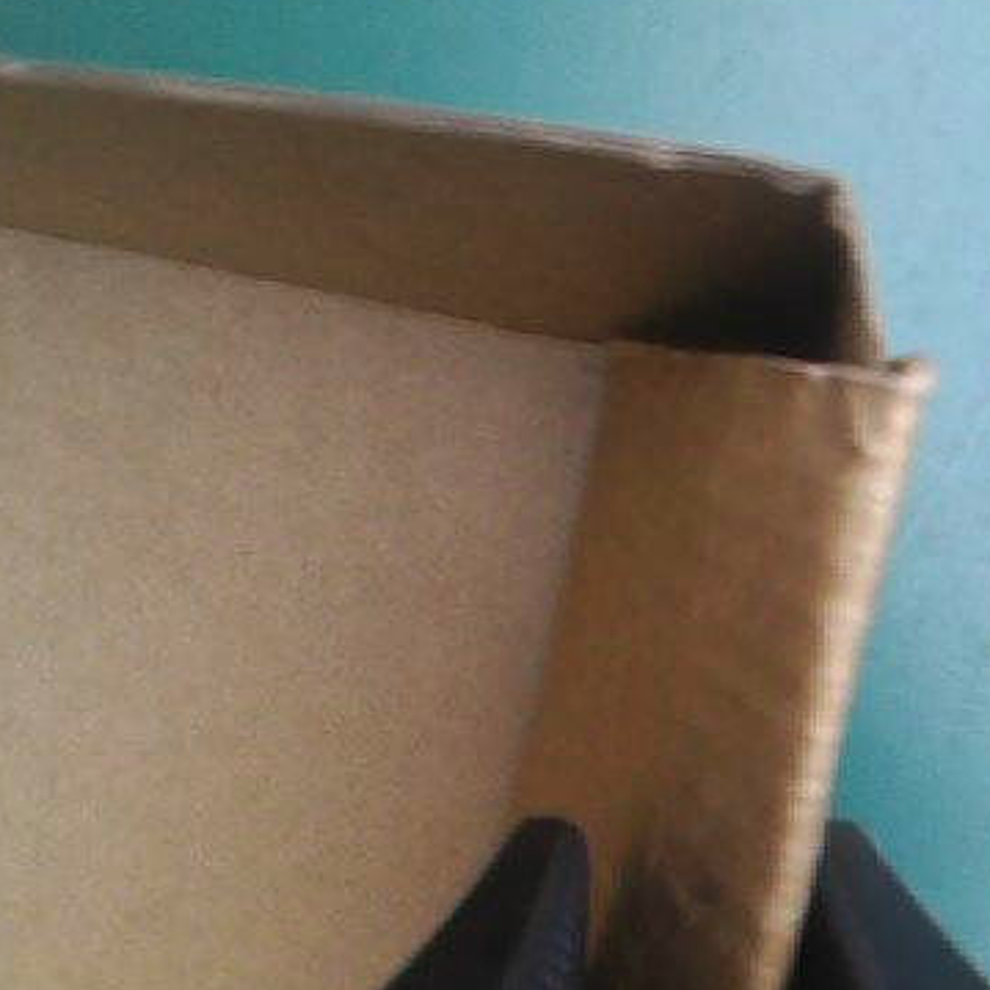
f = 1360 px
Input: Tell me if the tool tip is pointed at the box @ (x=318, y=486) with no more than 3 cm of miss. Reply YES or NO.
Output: NO
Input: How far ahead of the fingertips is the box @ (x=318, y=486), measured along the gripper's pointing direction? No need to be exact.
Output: 9 cm
